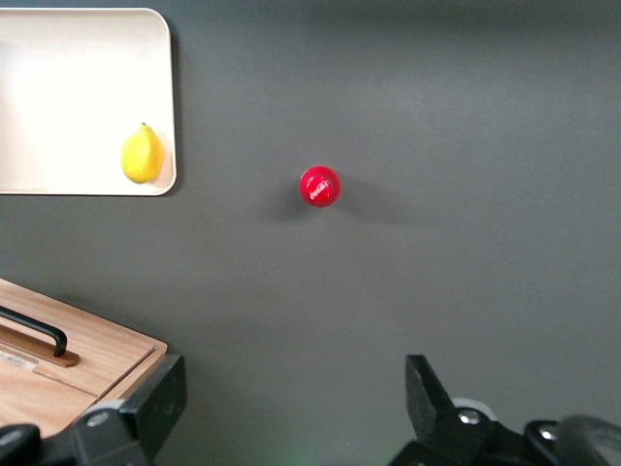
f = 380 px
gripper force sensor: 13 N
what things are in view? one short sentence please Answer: there's a pale tray with a yellow pear on it, a red ball, a wooden box-like thing with a black handle, and parts of a black gripper.
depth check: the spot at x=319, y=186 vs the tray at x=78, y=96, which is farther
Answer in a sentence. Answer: Of the two, the spot at x=319, y=186 and the tray at x=78, y=96, the farther is the tray.
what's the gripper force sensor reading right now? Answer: 13 N
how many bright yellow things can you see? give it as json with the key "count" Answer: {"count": 1}
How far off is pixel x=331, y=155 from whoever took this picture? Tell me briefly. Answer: In camera coordinates, pixel x=331, y=155 has a depth of 55.9 centimetres.
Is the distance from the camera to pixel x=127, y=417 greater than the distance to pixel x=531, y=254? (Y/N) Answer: N
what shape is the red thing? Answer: round, like a ball
